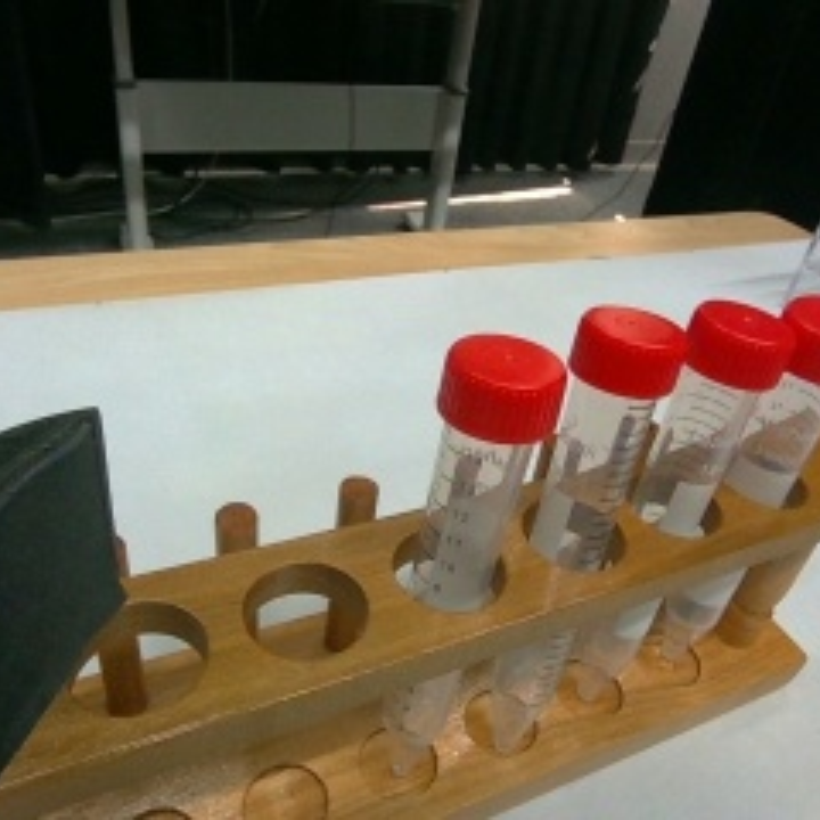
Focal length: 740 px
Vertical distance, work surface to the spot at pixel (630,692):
16 mm
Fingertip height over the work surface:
126 mm
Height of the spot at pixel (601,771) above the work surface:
0 mm
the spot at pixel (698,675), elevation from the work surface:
16 mm
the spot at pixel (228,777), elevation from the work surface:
16 mm
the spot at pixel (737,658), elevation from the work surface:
15 mm
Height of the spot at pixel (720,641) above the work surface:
15 mm
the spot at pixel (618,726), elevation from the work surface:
16 mm
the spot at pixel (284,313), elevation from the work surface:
0 mm
